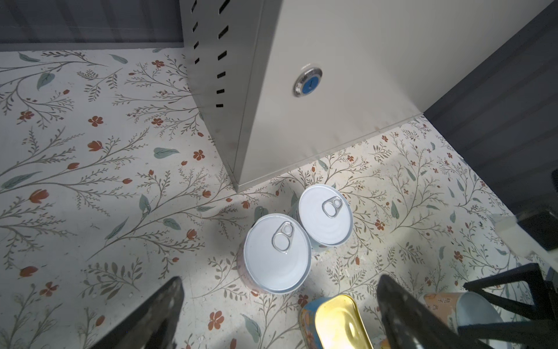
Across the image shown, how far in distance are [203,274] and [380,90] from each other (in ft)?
1.031

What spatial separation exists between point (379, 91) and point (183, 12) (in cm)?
27.3

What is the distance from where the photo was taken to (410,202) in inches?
14.97

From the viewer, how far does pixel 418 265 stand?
1.050 feet

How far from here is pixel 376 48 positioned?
0.609 feet

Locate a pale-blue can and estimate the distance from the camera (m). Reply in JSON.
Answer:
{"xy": [325, 214], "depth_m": 0.243}

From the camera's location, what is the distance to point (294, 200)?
308 mm

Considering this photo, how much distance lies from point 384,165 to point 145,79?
1.541 ft

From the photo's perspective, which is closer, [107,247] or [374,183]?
[107,247]

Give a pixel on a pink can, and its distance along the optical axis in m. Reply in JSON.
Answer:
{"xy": [276, 254], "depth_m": 0.205}

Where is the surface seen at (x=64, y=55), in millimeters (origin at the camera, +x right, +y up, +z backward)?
(-331, 171, -301)

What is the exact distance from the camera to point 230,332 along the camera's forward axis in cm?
21.1

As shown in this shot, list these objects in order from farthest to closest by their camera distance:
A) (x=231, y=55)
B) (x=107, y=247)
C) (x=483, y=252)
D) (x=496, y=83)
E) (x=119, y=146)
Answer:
1. (x=496, y=83)
2. (x=483, y=252)
3. (x=119, y=146)
4. (x=107, y=247)
5. (x=231, y=55)

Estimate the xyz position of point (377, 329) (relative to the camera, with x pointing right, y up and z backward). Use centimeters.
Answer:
(12.8, -19.0, -25.7)

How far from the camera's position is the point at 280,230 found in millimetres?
217

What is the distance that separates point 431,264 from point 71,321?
18.61 inches

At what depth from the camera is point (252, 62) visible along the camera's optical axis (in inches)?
5.71

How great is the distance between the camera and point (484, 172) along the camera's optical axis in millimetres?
530

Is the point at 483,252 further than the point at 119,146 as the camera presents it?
Yes
